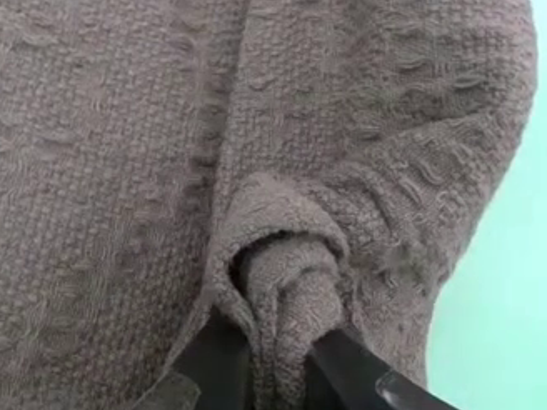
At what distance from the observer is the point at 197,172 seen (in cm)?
12.6

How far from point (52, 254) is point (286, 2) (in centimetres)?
7.9

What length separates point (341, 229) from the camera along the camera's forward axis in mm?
106

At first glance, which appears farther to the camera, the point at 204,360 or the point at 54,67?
the point at 54,67

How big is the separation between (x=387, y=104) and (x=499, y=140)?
2.3 cm

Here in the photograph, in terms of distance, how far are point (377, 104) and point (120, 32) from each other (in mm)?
64

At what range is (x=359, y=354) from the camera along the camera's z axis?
0.08 metres

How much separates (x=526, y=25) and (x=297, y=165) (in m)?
0.05

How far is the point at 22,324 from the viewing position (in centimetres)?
11.0

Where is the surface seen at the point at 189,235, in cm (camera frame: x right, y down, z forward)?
(-1.9, 0.7, 12.2)

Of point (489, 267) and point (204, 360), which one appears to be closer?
point (204, 360)

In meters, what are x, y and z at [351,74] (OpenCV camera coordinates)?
(0.017, -0.029, 0.123)

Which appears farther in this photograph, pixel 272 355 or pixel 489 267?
pixel 489 267

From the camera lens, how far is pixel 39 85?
12.5cm

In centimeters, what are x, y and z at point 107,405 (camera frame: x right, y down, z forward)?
(-3.6, 4.3, 11.1)

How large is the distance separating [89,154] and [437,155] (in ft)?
0.25

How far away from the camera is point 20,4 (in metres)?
0.13

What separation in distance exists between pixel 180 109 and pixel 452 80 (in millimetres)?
60

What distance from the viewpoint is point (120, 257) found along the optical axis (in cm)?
11.8

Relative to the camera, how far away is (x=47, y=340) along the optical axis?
0.11m

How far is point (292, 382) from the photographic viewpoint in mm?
82
